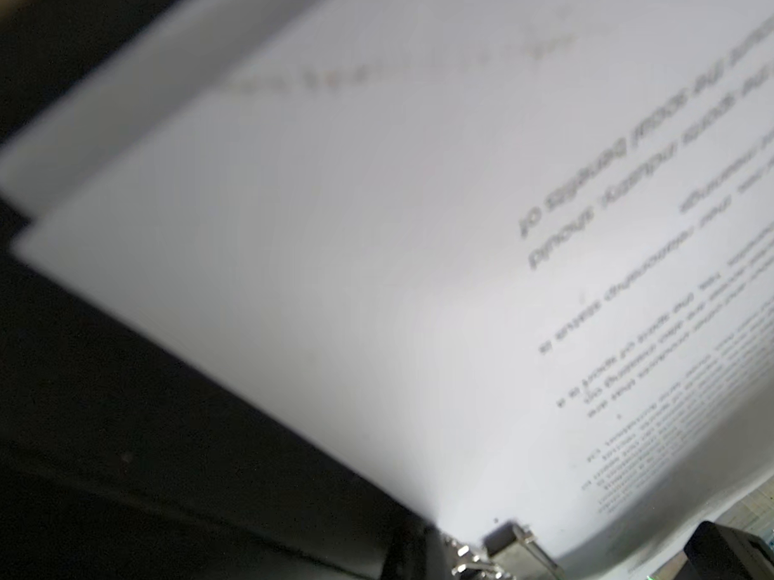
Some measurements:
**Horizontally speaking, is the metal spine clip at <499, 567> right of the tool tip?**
yes

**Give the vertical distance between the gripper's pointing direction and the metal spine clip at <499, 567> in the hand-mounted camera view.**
You need 32 millimeters down.

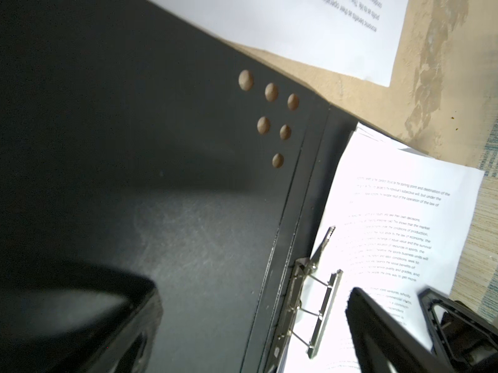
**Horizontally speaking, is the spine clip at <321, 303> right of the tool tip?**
yes

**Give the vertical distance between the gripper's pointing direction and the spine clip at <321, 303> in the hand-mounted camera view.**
You need 76 millimeters down.

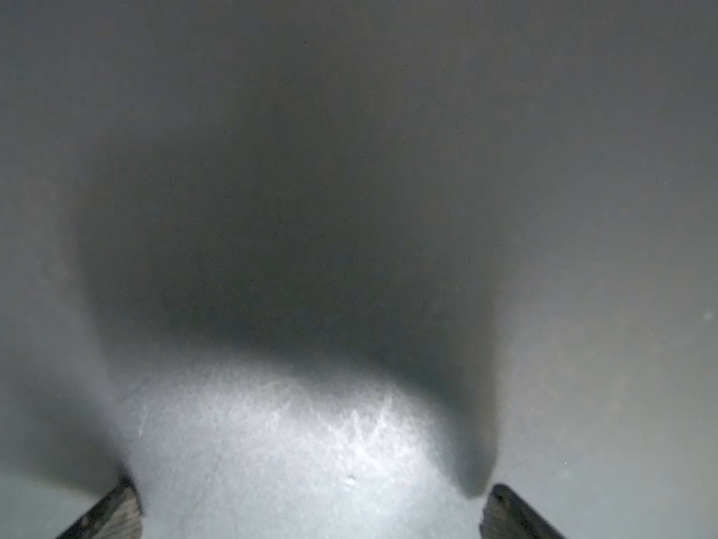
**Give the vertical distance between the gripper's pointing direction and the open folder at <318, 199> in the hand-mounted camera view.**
You need 74 millimeters up.

